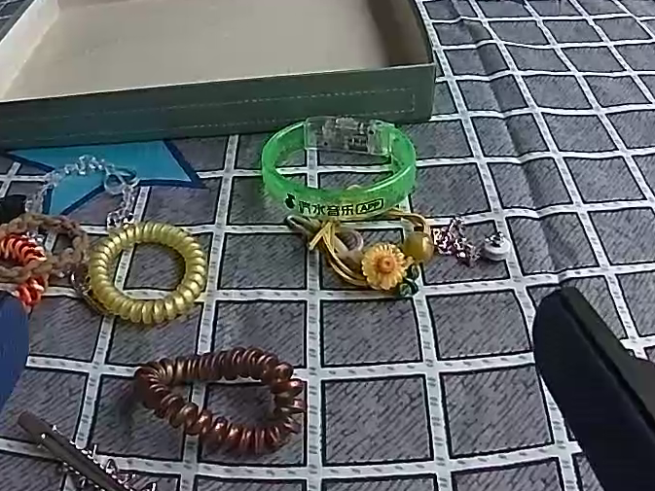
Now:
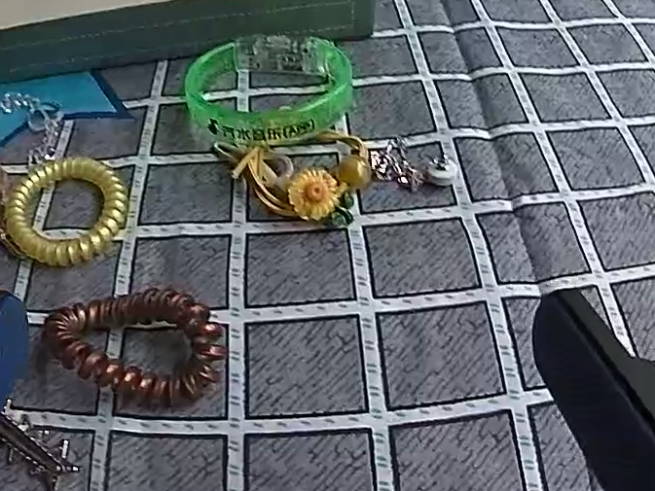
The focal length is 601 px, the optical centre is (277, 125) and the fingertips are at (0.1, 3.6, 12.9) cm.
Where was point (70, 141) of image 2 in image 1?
[147, 206]
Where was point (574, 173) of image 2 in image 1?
[613, 250]
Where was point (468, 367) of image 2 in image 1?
[521, 420]
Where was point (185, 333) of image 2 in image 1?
[270, 389]
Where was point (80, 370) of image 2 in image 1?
[171, 420]
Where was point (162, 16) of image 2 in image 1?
[233, 93]
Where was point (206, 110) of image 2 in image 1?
[283, 185]
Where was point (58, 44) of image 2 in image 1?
[132, 114]
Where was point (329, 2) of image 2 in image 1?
[392, 88]
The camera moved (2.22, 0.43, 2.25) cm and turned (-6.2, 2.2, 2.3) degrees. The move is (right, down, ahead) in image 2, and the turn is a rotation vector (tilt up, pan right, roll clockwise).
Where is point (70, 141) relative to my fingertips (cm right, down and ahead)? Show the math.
In image 1: (147, 206)
Lens distortion: too large to triangulate
Depth by eye ≈ 27.2 cm
Right of the camera ≈ -9.8 cm
Down from the camera ≈ 0.8 cm
From the fingertips = (right, down, depth) − fingertips = (-9.8, 0.8, 27.2) − (0.1, 3.6, 12.9) = (-9.9, -2.8, 14.3) cm
Between the fingers? no
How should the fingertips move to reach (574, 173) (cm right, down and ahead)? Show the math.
In image 1: (613, 250)
Lens distortion: too large to triangulate
Depth by eye ≈ 22.4 cm
Right of the camera ≈ 12.2 cm
Down from the camera ≈ 2.0 cm
From the fingertips = (right, down, depth) − fingertips = (12.2, 2.0, 22.4) − (0.1, 3.6, 12.9) = (12.1, -1.6, 9.5) cm
Between the fingers? no
